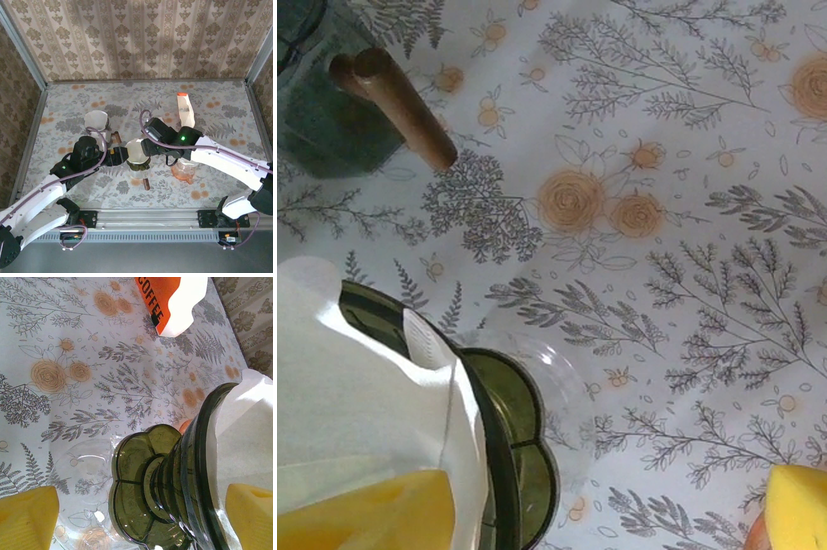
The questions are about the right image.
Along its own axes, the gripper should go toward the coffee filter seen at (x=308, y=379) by 7.2 centimetres to the left and 0.5 centimetres up.
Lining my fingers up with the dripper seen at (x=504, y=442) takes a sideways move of 2.0 centimetres to the left.
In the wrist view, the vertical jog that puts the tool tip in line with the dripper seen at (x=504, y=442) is 0.9 centimetres up.
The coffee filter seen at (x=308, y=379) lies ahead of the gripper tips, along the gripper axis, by 3.1 centimetres.
